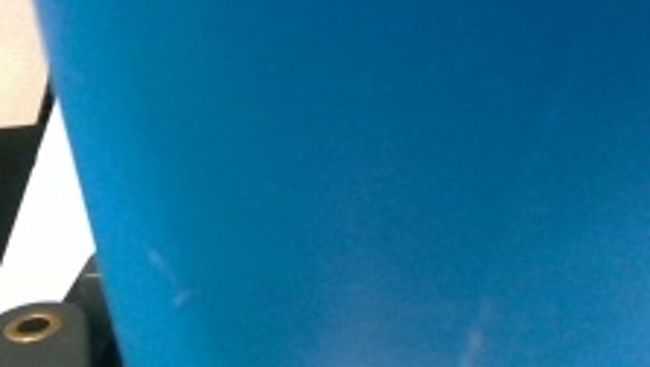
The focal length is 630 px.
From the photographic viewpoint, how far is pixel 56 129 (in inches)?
11.09

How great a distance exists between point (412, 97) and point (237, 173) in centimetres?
1.3

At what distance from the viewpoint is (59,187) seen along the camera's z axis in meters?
0.260

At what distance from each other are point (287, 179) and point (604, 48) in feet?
0.071

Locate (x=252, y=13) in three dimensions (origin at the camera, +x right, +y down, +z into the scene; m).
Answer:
(-0.004, -0.010, 0.038)

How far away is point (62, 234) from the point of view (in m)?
0.245

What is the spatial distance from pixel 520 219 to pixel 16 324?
0.061m

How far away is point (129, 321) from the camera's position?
6.1cm

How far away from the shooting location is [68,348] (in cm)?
7.2

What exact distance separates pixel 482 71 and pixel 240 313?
2.8 centimetres

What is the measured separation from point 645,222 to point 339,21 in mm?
28

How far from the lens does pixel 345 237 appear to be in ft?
0.155

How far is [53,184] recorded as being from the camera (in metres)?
0.260

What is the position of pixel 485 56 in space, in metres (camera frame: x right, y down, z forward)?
(0.010, -0.008, 0.039)

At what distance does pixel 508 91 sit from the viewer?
0.040 metres

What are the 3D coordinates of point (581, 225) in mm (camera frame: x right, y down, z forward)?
(18, 3, 47)

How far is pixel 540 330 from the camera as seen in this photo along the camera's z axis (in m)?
0.054
